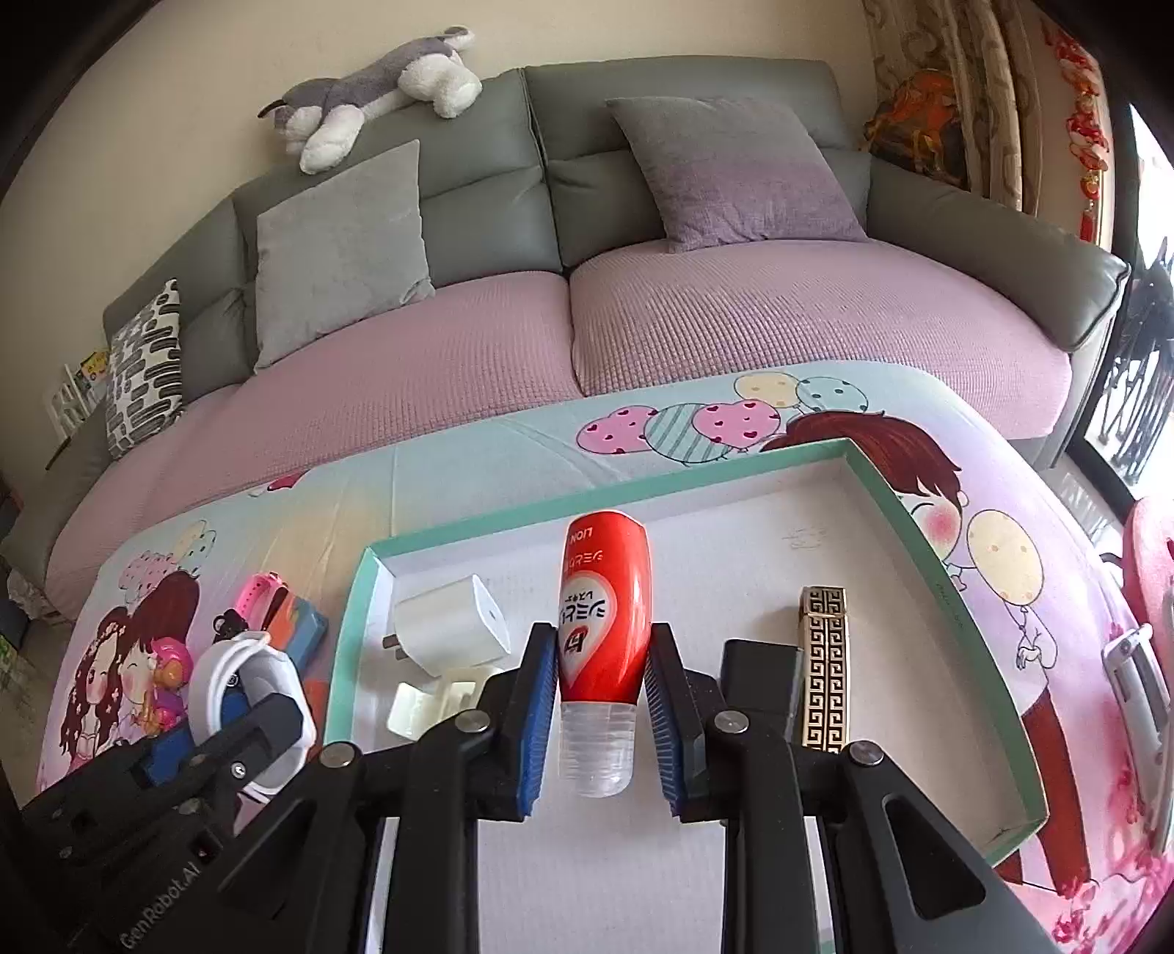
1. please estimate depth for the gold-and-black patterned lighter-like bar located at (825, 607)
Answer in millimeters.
The gold-and-black patterned lighter-like bar located at (825, 607) sits 178 millimeters from the camera.
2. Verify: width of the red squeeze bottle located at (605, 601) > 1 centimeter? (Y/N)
Y
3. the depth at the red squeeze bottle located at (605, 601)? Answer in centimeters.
Along the camera's viewing axis, the red squeeze bottle located at (605, 601) is 11.0 centimeters out.
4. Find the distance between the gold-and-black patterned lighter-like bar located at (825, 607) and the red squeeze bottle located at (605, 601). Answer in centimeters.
The straight-line distance between the gold-and-black patterned lighter-like bar located at (825, 607) and the red squeeze bottle located at (605, 601) is 12.2 centimeters.
